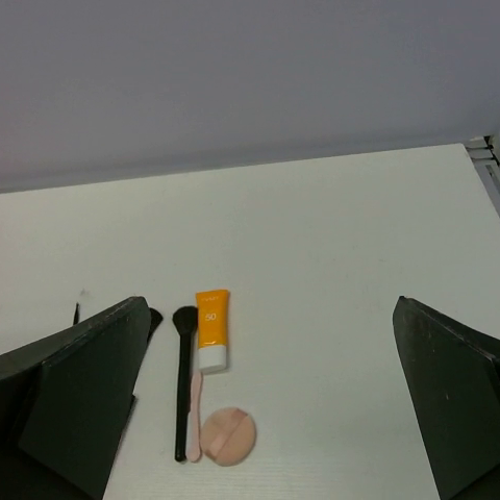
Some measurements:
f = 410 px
### If you swept your eyes up from the bottom edge of the picture, which of the pink compact or the tube would you come to first?
the pink compact

### Viewing the camera frame correctly, on which side of the gripper is the pink compact, right or left?
left

